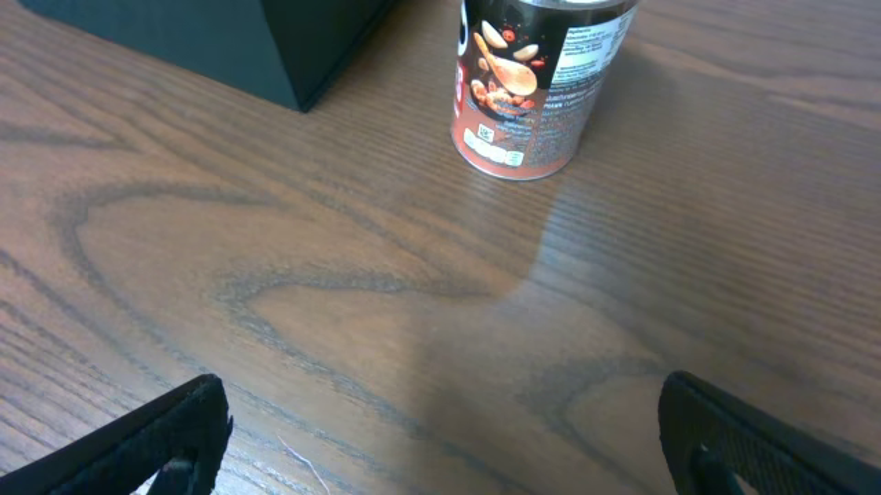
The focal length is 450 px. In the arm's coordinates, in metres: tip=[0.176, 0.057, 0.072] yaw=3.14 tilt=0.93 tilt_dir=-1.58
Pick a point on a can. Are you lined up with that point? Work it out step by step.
Can: pixel (540, 46)
Going straight down, the gripper lands at: (433, 444)
Gap right in the picture ≈ 0.036 m
Gap up in the picture ≈ 0.120 m
Picture right, in the arm's axes = (cos(yaw), sin(yaw)) = (cos(3.14), sin(3.14)) = (-1.000, 0.002)
Picture up, in the arm's axes = (-sin(yaw), cos(yaw)) = (-0.002, -1.000)
Move = gap right × picture right + gap up × picture up = 0.036 × (-1.000, 0.002) + 0.120 × (-0.002, -1.000) = (-0.036, -0.120) m
Goal = tip + move = (0.176, 0.057) + (-0.036, -0.120) = (0.140, -0.063) m
Distance to move = √((-0.036)² + (-0.120)²) = 0.125 m
Lined up (within 0.02 m)? 0.125 ≥ 0.02, so no
